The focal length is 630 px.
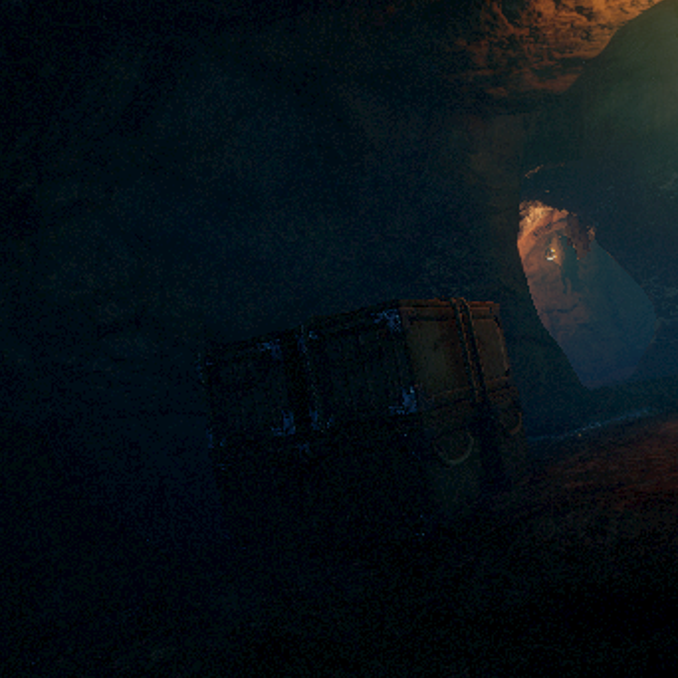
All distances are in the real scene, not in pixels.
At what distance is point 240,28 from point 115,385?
14.0 feet

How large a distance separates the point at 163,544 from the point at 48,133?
414 centimetres

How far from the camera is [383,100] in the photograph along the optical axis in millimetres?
8949

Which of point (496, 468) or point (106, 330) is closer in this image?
point (496, 468)

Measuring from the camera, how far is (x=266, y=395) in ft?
17.4

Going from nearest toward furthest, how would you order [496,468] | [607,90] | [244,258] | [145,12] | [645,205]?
[496,468] < [145,12] < [244,258] < [607,90] < [645,205]

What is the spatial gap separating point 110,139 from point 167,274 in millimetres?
1603

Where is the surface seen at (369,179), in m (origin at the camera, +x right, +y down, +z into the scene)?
(0.49, -2.35, 9.28)

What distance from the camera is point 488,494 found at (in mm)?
5142

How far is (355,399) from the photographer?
16.0 feet

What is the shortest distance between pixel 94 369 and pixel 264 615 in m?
4.85

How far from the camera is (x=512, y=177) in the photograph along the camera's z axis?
9865mm

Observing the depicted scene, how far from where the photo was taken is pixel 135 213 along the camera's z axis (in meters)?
8.16

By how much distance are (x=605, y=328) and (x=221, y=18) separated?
55.3ft

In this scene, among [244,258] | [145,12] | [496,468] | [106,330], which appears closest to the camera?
[496,468]

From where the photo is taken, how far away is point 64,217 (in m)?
7.21

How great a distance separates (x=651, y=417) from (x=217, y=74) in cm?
685

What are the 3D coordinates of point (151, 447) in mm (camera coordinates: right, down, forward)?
(-2021, 1192, 7484)

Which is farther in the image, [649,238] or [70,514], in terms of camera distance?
[649,238]

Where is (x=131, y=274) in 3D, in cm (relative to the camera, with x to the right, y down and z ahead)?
(-231, -75, 766)

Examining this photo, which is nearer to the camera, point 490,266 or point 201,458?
point 201,458

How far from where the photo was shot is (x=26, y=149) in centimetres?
608

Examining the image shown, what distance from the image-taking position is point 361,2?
6675 mm
